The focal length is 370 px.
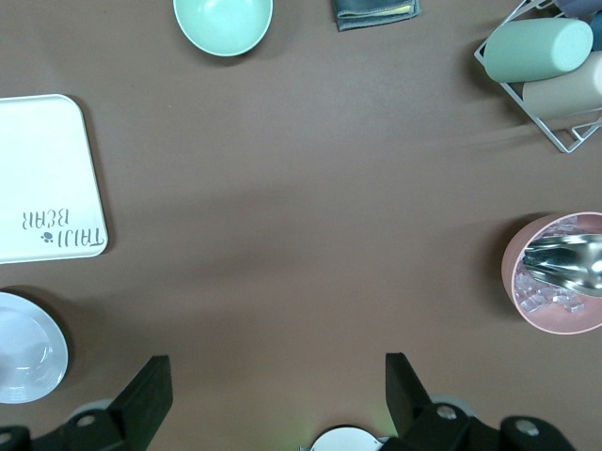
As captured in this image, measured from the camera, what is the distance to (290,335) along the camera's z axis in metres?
0.668

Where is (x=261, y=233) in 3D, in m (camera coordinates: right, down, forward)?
(-0.070, 0.011, 0.623)

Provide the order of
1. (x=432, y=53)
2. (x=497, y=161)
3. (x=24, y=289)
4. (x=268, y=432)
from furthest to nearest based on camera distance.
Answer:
1. (x=268, y=432)
2. (x=24, y=289)
3. (x=497, y=161)
4. (x=432, y=53)

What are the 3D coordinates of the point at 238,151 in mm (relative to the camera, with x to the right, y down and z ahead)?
(-105, -122, 590)

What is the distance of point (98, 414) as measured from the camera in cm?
10.6

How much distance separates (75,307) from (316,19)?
2.103 ft

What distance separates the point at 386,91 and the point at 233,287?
0.416m

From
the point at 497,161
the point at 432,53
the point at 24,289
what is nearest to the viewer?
the point at 432,53

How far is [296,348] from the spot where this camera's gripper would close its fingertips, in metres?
0.537

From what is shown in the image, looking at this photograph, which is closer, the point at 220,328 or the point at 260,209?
the point at 260,209

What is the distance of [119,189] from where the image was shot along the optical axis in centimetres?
60.4

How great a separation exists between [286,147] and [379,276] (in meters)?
0.276

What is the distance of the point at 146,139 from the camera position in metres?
0.585

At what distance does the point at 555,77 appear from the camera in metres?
0.465

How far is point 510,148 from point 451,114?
0.116 m

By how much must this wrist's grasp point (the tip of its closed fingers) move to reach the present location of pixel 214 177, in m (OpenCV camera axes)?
(-0.135, -0.142, 0.436)

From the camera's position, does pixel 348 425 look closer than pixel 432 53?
No

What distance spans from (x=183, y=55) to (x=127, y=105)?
120 millimetres

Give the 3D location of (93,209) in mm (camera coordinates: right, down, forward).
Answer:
(-353, -28, 608)

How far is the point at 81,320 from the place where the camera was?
2.169ft

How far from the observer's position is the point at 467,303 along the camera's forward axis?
65.4 cm

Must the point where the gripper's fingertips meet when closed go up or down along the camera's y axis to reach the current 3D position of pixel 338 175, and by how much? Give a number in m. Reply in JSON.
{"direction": "up", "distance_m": 0.145}

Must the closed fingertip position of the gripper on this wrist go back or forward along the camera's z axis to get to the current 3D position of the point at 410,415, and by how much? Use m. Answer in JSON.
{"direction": "back", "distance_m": 0.049}

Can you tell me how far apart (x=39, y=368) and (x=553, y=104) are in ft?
3.091

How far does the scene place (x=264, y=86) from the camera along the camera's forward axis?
0.567 metres

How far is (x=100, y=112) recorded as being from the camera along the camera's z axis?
1.886 feet

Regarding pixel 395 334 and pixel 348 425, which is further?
pixel 348 425
